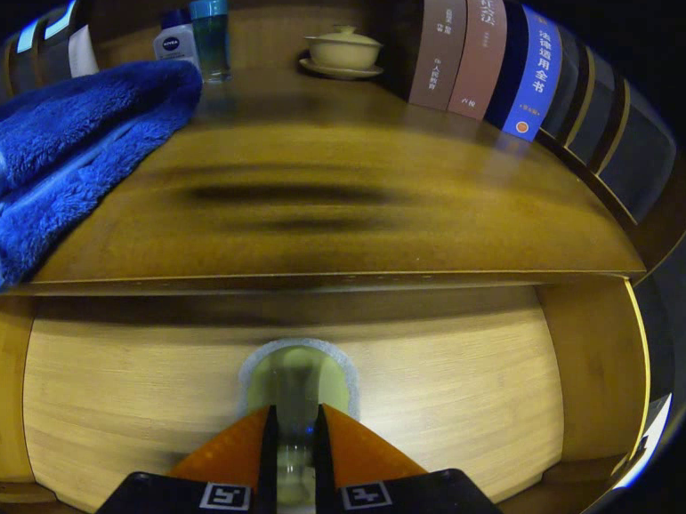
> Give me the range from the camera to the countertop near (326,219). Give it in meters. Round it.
0.10 m
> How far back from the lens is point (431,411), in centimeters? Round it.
17 cm
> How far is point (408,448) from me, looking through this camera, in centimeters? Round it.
15 cm
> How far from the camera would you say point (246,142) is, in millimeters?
130 mm
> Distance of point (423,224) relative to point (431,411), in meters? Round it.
0.15 m
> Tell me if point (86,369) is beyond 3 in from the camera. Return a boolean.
true
